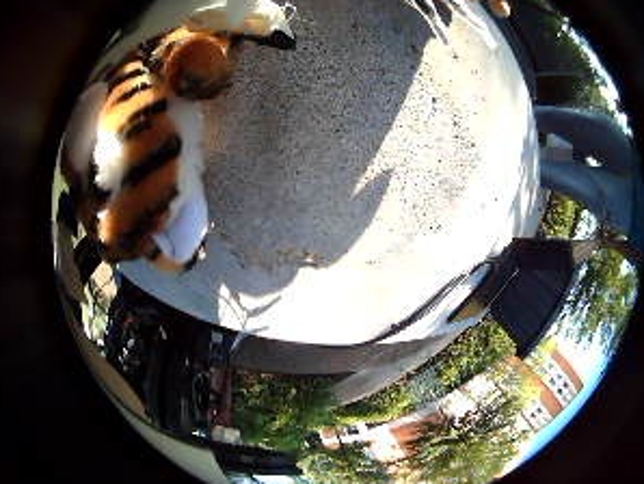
The real-world distance between the point at (310, 158) and the point at (422, 119) is approximately 8.3cm.
Compared with the point at (310, 158), the point at (297, 273) is farther from the lens by 4.4cm.
Measured from the camera, the point at (422, 119) is 7.7cm away.
The estimated depth of the point at (258, 167) from the camera is 8.2cm.
The point at (325, 109) sits 6.9cm from the camera.
The camera sees the point at (312, 115) at a depth of 7.0cm.
distance from the point at (342, 141) to the point at (258, 167) is roughly 5.0cm
